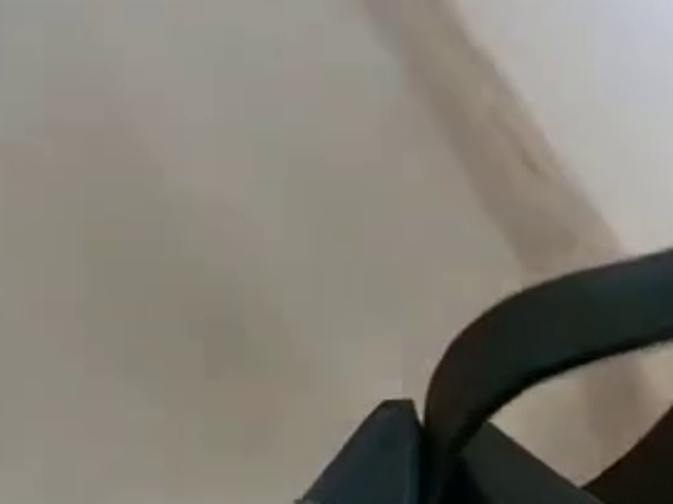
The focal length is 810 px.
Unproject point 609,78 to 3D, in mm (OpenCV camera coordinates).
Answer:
(46, -29, 138)

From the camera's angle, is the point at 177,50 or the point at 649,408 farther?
the point at 649,408

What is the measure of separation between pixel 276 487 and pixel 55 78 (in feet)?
0.228

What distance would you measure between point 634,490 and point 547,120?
6.4 cm

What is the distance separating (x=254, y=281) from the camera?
125 millimetres

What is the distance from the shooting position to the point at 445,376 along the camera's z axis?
3.81 inches

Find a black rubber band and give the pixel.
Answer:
(661, 363)

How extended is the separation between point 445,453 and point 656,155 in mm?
79

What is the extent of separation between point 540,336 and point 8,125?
0.254 feet

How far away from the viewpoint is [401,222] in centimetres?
13.0

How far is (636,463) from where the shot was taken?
0.136 metres

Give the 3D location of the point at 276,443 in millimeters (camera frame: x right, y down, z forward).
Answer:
(-9, 30, 127)

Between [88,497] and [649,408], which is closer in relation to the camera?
[88,497]

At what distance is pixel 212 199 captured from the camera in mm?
122

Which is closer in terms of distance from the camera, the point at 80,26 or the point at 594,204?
the point at 80,26

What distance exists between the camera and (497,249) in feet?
0.441

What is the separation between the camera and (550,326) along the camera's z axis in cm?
9.0

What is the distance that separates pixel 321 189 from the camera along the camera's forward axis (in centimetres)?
12.6
